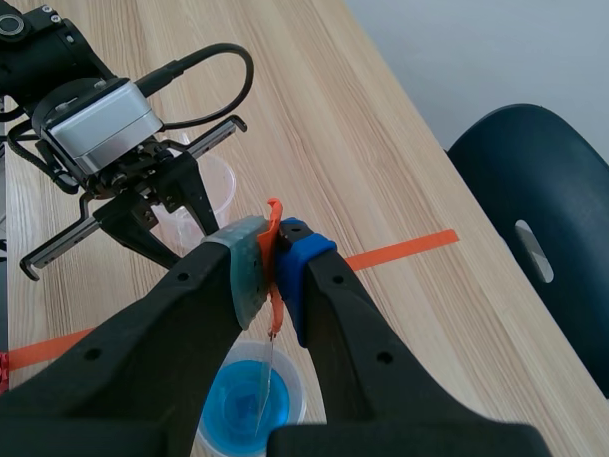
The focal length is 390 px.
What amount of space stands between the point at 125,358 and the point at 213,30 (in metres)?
0.707

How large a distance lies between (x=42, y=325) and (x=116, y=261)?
94 millimetres

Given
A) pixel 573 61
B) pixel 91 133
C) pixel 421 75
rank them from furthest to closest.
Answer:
pixel 421 75, pixel 573 61, pixel 91 133

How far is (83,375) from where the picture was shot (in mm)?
60

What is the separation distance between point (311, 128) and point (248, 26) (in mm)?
251

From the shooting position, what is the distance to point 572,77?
0.809 metres

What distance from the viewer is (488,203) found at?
0.644m

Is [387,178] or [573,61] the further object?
[573,61]

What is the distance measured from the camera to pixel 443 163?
58.1 cm

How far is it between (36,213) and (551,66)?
97.8cm

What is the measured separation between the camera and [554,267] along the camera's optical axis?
568 mm

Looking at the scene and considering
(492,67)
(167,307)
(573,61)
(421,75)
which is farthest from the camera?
(421,75)

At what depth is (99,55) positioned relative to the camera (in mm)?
596

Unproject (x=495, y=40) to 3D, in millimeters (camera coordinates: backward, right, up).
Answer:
(-853, 426, 420)

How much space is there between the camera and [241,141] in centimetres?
55.1

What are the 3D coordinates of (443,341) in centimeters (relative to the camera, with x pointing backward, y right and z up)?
(-44.9, 16.0, -13.0)

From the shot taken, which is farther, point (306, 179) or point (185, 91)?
point (185, 91)

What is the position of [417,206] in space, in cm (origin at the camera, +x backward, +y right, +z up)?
(-53.7, 15.6, 3.0)

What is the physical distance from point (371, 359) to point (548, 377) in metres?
0.490

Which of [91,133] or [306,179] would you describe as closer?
[91,133]

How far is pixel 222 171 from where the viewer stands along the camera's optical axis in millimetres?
476

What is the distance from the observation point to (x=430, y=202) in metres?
0.543

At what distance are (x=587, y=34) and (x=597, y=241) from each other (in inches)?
19.69
